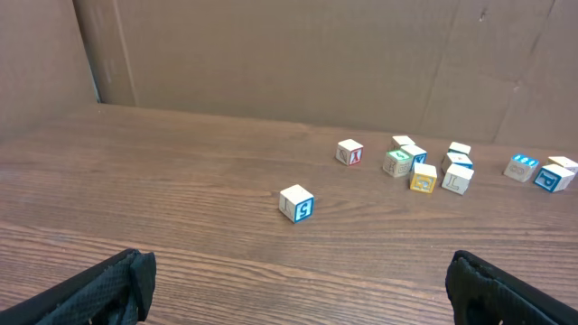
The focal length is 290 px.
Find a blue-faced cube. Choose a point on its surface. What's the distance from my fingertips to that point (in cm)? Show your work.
Where the fingertips would meet: pixel (287, 266), depth ~ 9.5 cm
Blue-faced cube: pixel (522, 165), depth ~ 45.1 cm
Ahead = object depth - fingertip depth = 45.1 - 9.5 = 35.6 cm
Right of the fingertips ~ 36.2 cm
Down from the fingertips ~ -3.0 cm
Distance = sqrt(ahead**2 + right**2 + down**2) = sqrt(35.6**2 + 36.2**2 + (-3.0)**2) = 50.9 cm
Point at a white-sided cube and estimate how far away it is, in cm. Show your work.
Position in the image: (295, 199)
Edges: (283, 189), (310, 216)
Size in pixels = sqrt((310 - 283)**2 + (216 - 189)**2) = 38 px
True size ~ 4.7 cm
Depth = focal length * true size / size in pixels = 290 * 4.7 / 38 = 35.9 cm
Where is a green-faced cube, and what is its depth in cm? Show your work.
Position in the image: (398, 159)
Edges: (384, 163), (411, 163)
Size in pixels = 411 - 384 = 27 px
True size ~ 4.0 cm
Depth = focal length * true size / size in pixels = 290 * 4.0 / 27 = 43.0 cm
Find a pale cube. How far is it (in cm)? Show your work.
Position in the image: (349, 149)
Edges: (346, 164), (352, 139)
Size in pixels = sqrt((352 - 346)**2 + (164 - 139)**2) = 26 px
True size ~ 4.3 cm
Depth = focal length * true size / size in pixels = 290 * 4.3 / 26 = 48.0 cm
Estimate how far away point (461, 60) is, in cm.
51.9
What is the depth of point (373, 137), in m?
0.578
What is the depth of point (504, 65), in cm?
51.4
